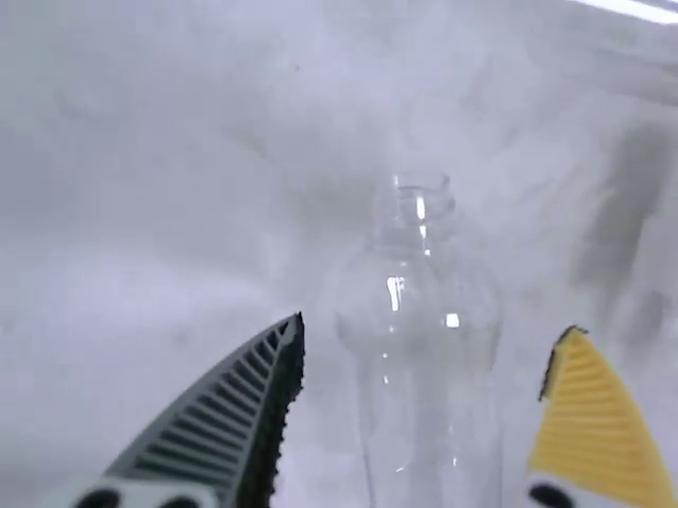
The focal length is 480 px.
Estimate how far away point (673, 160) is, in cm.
12.7
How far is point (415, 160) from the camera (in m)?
0.13
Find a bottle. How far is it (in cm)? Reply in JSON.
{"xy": [417, 307], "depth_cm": 14.2}
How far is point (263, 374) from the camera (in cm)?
10.4
